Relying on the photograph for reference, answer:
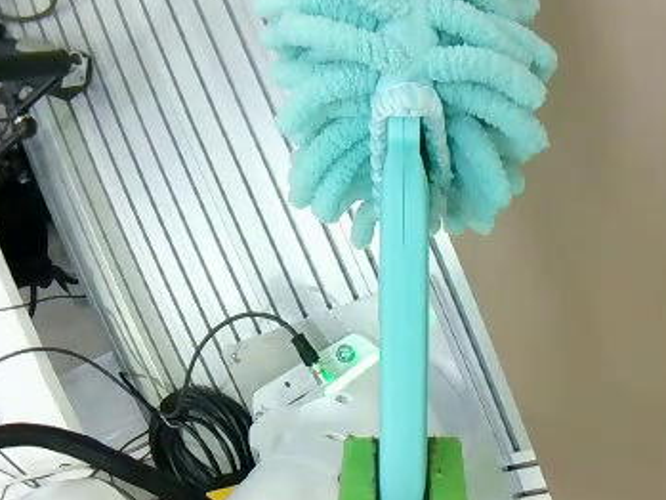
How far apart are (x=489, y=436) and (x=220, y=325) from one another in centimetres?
28.0

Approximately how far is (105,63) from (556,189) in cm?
50.7

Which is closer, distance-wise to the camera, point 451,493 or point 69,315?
point 451,493

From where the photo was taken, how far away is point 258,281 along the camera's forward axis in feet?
2.162

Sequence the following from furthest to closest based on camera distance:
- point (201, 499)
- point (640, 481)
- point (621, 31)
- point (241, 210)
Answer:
1. point (241, 210)
2. point (201, 499)
3. point (640, 481)
4. point (621, 31)

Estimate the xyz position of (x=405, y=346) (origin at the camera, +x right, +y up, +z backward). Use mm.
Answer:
(13, -18, -124)

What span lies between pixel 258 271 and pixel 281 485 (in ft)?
0.843

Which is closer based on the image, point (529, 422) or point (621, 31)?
point (621, 31)

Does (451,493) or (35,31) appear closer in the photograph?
(451,493)

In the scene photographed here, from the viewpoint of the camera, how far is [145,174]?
2.276 feet

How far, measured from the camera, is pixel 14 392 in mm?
732

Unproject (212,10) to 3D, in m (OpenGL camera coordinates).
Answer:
(-0.112, 0.223, -0.610)

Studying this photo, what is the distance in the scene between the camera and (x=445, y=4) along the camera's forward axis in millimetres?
124

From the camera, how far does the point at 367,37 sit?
12.6 centimetres

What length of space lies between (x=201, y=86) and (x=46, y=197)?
0.275 metres

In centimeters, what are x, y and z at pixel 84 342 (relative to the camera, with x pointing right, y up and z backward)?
(-30.5, -11.2, -80.4)

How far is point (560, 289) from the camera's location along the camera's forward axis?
0.386m

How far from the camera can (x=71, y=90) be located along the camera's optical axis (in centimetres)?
69.5

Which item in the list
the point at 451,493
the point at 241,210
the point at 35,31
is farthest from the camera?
the point at 35,31

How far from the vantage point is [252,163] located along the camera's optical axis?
24.75 inches

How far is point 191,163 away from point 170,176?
0.105 feet

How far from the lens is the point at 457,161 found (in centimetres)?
13.7

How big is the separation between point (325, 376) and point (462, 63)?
47.6 centimetres
